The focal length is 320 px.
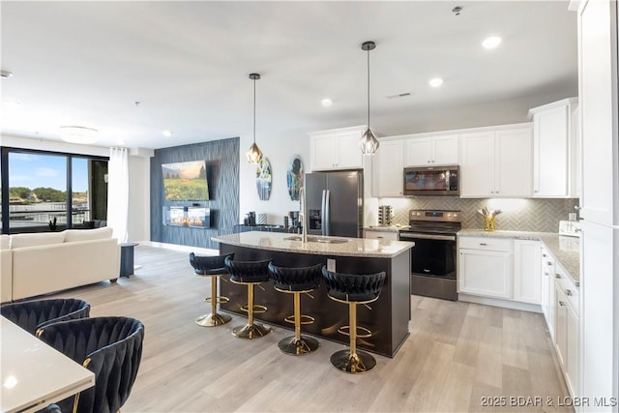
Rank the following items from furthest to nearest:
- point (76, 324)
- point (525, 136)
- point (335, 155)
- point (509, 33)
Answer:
point (335, 155), point (525, 136), point (509, 33), point (76, 324)

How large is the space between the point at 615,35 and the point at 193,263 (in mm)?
3614

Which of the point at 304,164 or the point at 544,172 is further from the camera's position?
the point at 304,164

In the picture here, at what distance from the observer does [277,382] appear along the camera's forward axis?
246 centimetres

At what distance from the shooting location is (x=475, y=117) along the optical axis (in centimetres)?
476

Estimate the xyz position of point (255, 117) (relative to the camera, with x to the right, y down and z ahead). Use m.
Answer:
(-0.94, -1.56, 5.56)

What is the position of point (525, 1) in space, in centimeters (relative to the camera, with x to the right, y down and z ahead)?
(156, -148, 228)

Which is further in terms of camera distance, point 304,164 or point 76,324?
point 304,164

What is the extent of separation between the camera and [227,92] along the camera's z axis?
425 centimetres

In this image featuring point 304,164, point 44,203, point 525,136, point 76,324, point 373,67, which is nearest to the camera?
point 76,324

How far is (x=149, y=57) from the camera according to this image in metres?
3.16

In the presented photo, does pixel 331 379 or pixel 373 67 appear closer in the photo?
pixel 331 379

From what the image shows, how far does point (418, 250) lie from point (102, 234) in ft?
16.5

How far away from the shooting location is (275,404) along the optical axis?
220cm

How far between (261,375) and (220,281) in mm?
1641

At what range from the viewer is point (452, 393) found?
7.64ft

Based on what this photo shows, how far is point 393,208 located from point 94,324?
4.65m

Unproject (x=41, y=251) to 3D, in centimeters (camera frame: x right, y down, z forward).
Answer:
(-376, 64, 443)

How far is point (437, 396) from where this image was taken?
2.30m

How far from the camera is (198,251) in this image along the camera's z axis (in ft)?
27.0

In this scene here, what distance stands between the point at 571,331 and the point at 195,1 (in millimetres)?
3422

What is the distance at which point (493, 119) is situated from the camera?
181 inches

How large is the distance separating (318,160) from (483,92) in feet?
8.57
